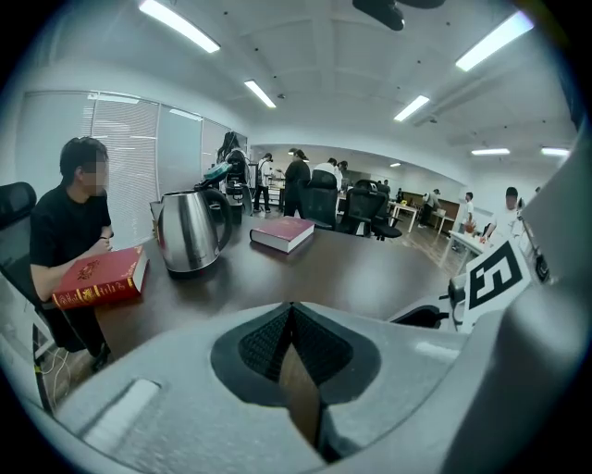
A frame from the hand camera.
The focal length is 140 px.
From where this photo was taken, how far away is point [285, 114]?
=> About 352.5 centimeters
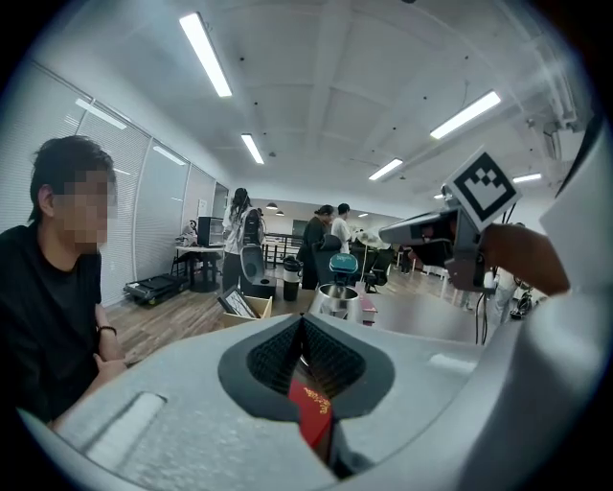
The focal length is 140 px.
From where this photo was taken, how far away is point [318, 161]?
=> About 434.6 centimeters
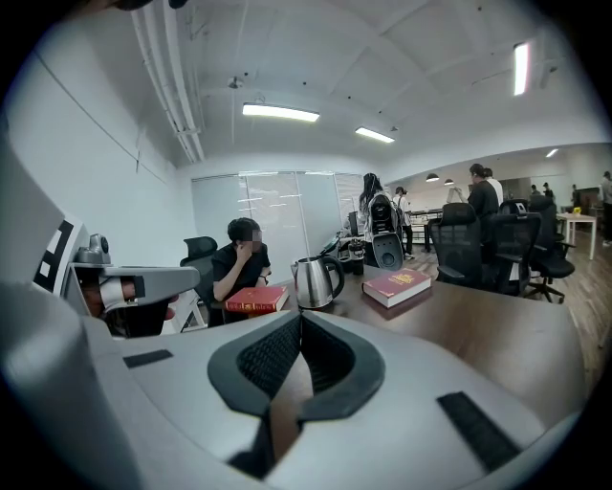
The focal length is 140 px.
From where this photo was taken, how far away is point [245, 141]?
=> About 260.2 centimeters
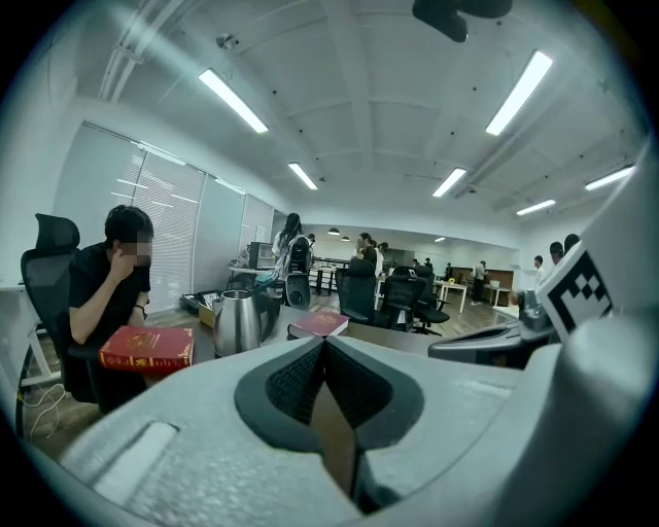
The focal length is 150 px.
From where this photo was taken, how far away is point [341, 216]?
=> About 469.4 centimeters
